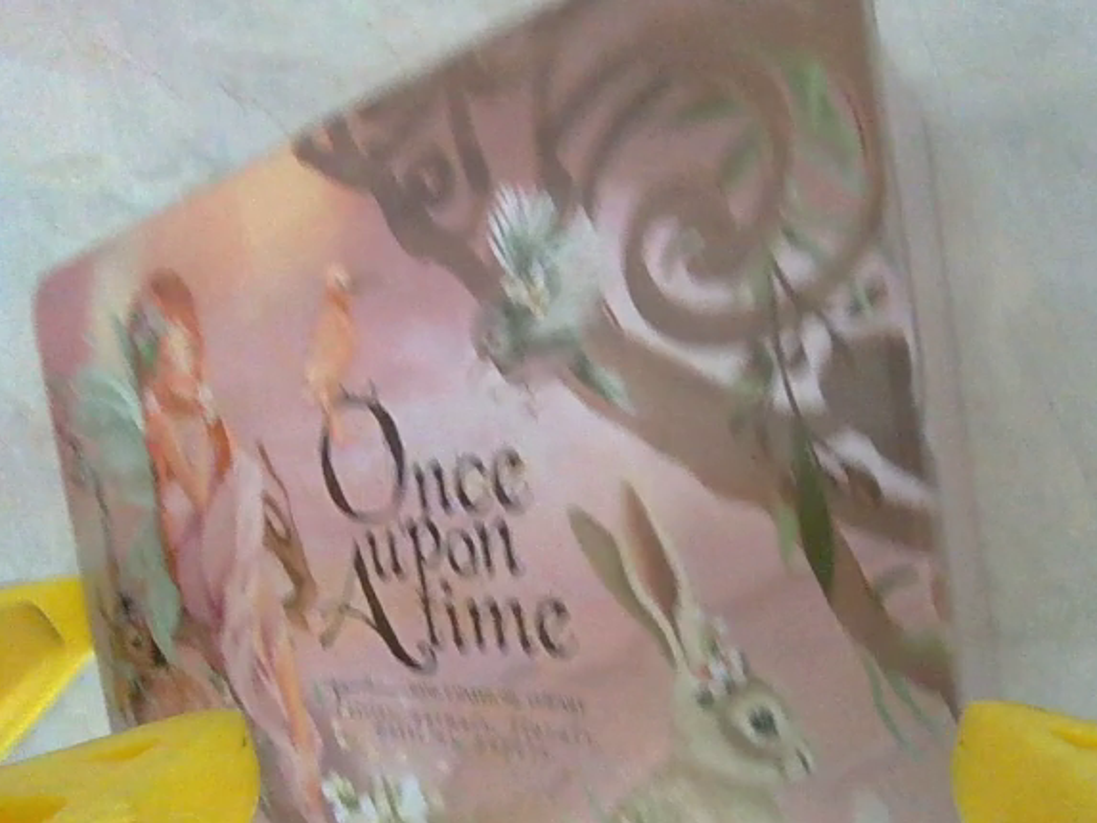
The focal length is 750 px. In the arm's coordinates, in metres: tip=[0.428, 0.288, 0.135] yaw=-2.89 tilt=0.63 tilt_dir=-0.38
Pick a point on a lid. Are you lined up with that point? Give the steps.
Lid: at (559, 479)
Where the gripper would land if lowered vertically: (709, 655)
Error right in the picture: about -0.028 m
Error up in the picture: about 0.028 m
Picture right, in the arm's axes = (cos(yaw), sin(yaw)) = (cos(-2.89), sin(-2.89)) = (-0.969, -0.249)
Picture up, in the arm's axes = (-sin(yaw), cos(yaw)) = (0.249, -0.969)
Move = error right * picture right + error up * picture up = -0.028 * (-0.969, -0.249) + 0.028 * (0.249, -0.969) = (0.034, -0.020) m
Target = tip + move = (0.428, 0.288) + (0.034, -0.020) = (0.462, 0.268) m
Length of the move = sqrt(0.034^2 + (-0.020)^2) = 0.039 m
Lined up (within 0.02 m)? 0.039 >= 0.02, so no
